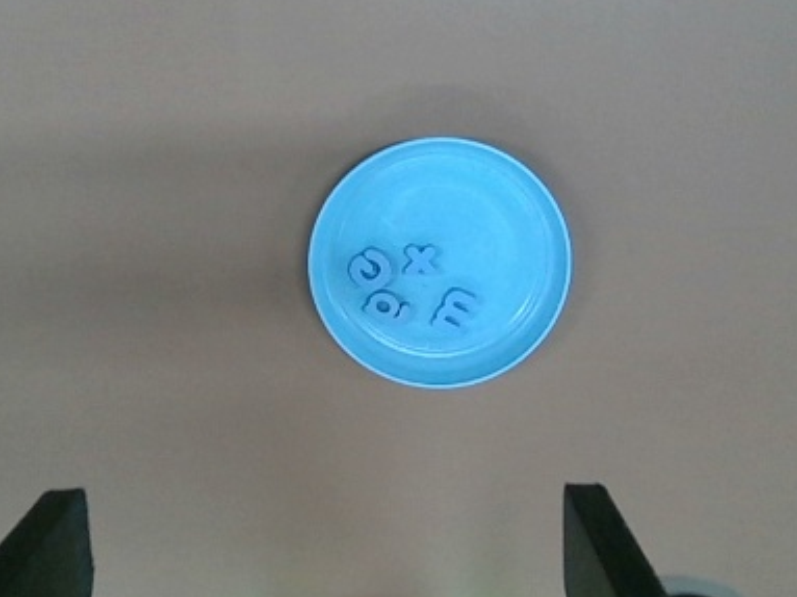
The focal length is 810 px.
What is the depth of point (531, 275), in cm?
62.2
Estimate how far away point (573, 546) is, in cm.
15.3
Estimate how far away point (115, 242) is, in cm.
63.5
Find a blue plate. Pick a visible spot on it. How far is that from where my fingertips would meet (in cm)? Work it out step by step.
Where the fingertips would meet: pixel (326, 500), depth ≈ 16.4 cm
Blue plate: pixel (442, 254), depth ≈ 62.3 cm
Ahead = object depth - fingertip depth = 62.3 - 16.4 = 45.9 cm
Right of the fingertips ≈ 5.9 cm
Down from the fingertips ≈ -2.3 cm
Total distance = √(ahead² + right² + down²) = √(45.9² + 5.9² + (-2.3)²) = 46.3 cm
